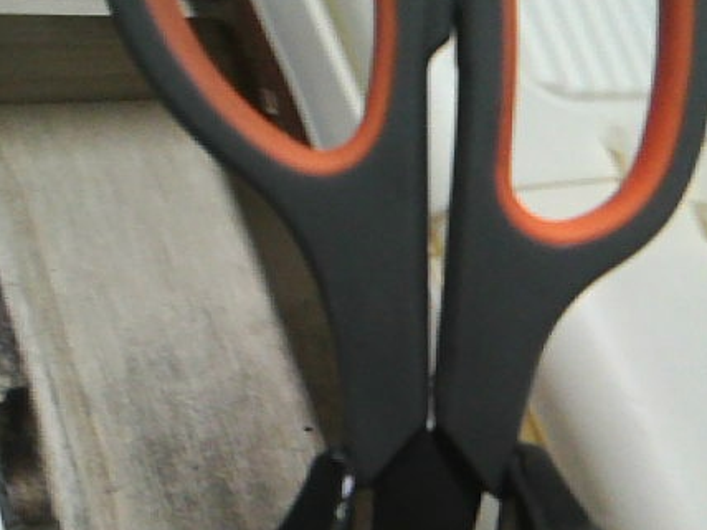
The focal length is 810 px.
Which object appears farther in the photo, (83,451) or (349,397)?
(83,451)

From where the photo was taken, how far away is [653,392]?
17.4cm

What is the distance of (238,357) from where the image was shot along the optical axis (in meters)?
0.30

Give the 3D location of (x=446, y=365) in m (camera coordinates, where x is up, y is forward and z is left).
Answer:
(-0.013, 0.104, -0.012)

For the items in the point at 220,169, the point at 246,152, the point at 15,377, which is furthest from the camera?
the point at 220,169

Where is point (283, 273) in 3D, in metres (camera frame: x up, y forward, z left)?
(-0.003, 0.323, 0.028)

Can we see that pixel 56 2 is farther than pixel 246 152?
Yes

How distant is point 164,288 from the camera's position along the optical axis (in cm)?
30.0

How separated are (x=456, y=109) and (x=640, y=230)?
0.094 feet

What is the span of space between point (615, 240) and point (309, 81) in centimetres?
16.5

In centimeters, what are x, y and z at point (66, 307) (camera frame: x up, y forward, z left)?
(-1.5, 28.3, 9.6)

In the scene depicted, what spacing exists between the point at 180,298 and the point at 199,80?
210 mm

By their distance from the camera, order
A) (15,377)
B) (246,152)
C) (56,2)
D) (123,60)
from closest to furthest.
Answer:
1. (246,152)
2. (15,377)
3. (56,2)
4. (123,60)

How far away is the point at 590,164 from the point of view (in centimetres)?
22.0

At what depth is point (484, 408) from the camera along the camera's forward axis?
104mm

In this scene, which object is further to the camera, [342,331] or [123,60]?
[123,60]

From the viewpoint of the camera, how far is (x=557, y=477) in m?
0.10

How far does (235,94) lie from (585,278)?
0.163ft

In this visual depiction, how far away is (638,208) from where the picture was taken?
0.10m

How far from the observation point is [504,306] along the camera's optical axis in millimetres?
102

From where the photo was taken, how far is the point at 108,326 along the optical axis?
285 millimetres

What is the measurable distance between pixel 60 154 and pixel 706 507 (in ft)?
0.81
